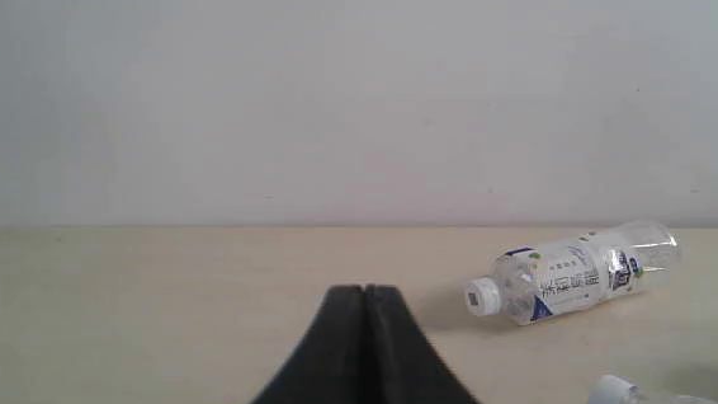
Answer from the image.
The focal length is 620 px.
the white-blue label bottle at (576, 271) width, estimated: 6 centimeters
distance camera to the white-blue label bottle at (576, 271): 53 centimeters
